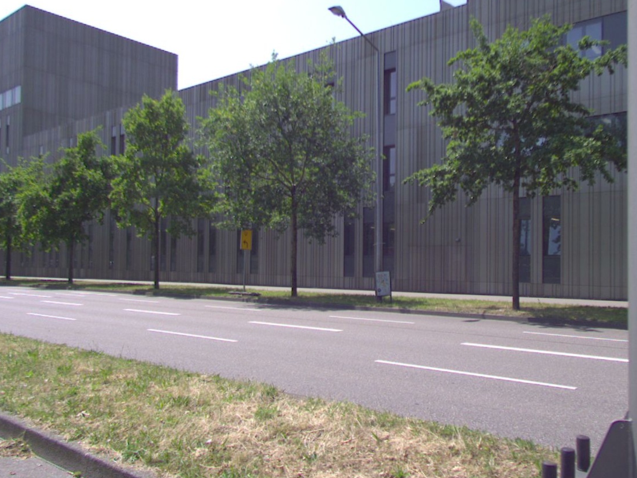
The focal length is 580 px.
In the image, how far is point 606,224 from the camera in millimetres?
22253

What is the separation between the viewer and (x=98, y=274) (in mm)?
49363

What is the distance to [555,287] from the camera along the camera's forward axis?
77.3 feet

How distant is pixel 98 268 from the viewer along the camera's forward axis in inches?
1941

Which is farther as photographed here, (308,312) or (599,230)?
(599,230)

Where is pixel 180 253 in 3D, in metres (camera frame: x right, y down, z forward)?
(-9.66, 1.01, 41.33)

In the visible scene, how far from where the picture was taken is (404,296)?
24553 mm

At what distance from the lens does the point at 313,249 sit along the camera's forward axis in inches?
1298

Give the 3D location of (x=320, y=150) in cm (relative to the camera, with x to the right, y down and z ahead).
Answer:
(11, -356, 2380)

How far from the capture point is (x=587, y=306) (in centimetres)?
1932

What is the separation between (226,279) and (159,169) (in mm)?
10284

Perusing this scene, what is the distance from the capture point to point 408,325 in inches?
568

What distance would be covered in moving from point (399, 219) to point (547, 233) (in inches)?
297

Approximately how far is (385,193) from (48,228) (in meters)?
22.0

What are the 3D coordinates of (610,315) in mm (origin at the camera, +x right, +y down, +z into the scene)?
(8442, 2139, 16101)

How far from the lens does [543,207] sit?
24039mm

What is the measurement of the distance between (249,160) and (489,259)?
11.5 meters

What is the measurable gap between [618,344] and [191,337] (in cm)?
831

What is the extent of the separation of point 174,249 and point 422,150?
21.9 m

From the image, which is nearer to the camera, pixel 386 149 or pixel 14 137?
pixel 386 149

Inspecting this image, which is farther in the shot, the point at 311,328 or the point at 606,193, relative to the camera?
the point at 606,193

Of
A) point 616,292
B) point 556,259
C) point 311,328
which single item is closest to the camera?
point 311,328

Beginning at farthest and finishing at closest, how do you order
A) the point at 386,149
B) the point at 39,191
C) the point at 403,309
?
the point at 39,191
the point at 386,149
the point at 403,309
